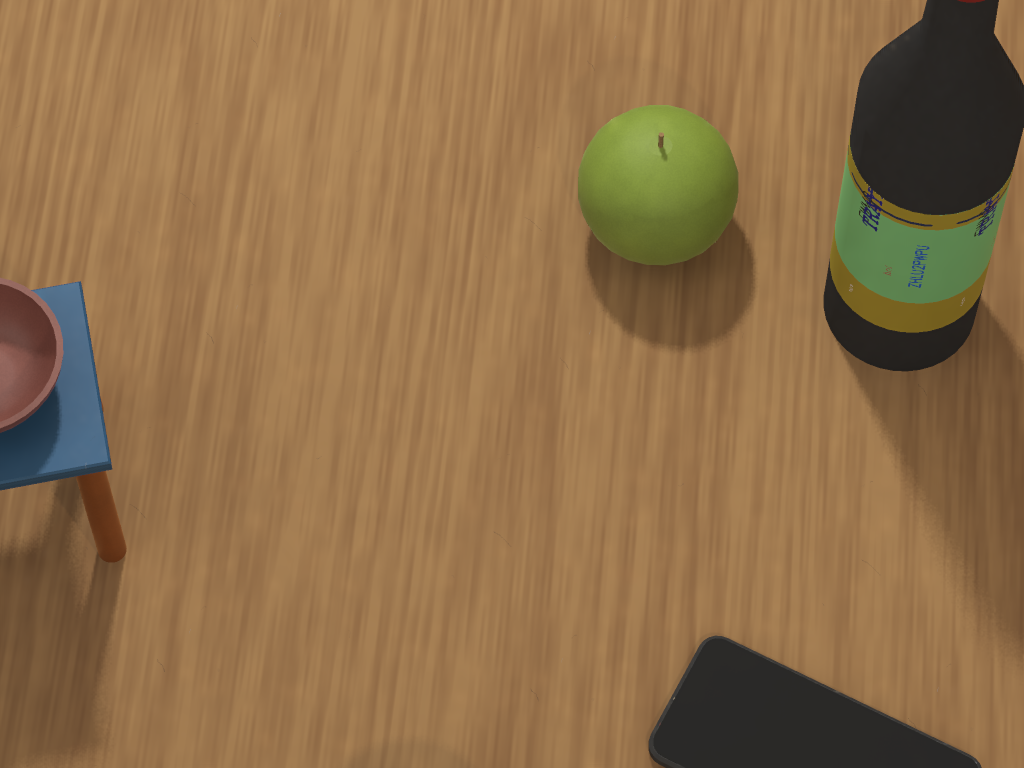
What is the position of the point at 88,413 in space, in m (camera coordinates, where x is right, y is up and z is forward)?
(-0.192, -0.013, 1.420)

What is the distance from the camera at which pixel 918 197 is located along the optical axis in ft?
4.614

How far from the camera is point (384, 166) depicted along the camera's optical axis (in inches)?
63.28

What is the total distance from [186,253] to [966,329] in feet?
1.286

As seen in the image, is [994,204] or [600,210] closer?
[994,204]

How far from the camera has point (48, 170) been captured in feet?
5.274

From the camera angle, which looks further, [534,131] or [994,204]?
[534,131]

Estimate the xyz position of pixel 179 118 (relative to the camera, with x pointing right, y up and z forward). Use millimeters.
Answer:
(-172, 137, 1622)

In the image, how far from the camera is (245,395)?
1546 mm

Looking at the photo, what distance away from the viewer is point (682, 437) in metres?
1.534

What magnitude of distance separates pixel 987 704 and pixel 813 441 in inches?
6.19

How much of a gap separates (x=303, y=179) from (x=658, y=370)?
0.211 m

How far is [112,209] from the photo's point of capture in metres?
1.596

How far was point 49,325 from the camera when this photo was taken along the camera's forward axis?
1416 mm

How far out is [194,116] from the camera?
162.2 cm

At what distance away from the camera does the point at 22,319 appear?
4.690 feet

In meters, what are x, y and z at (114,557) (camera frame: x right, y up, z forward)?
(-0.190, -0.083, 1.500)

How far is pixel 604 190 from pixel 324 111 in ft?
0.579

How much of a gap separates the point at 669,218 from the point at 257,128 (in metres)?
0.235

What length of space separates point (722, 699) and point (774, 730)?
0.093 ft
